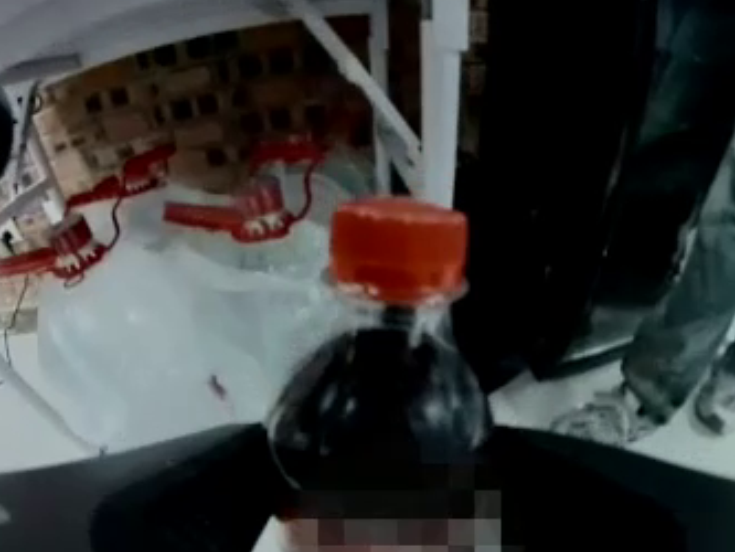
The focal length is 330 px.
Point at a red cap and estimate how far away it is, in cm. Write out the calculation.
Pixel: (400, 248)
Edges: (332, 250), (466, 250)
Span in pixels = 466 − 332 = 134 px
Real span ≈ 2.6 cm
Depth = focal length × real span / span in pixels = 330 × 2.6 / 134 = 6.4 cm
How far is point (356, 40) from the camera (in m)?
0.599
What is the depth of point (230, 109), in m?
0.651
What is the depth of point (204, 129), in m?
0.663
